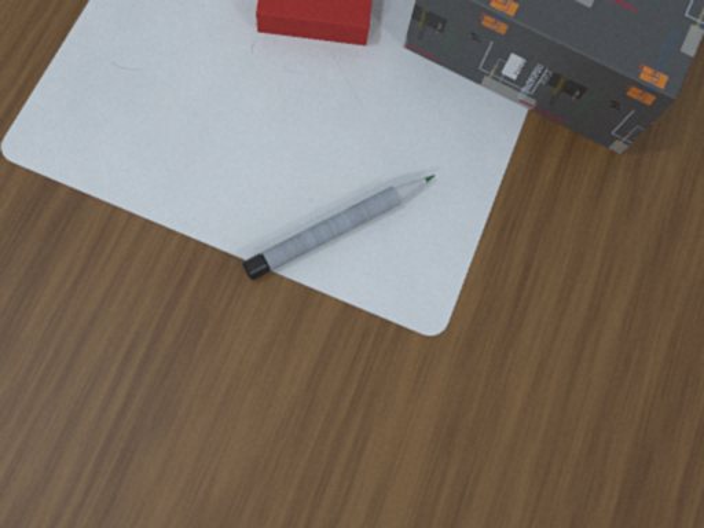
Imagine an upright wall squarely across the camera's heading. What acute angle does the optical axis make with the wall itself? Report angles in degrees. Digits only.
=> 17
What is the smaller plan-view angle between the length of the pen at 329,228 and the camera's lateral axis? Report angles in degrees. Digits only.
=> 30
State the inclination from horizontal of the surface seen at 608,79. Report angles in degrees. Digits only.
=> 90
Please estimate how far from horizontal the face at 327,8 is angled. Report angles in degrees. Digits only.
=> 0
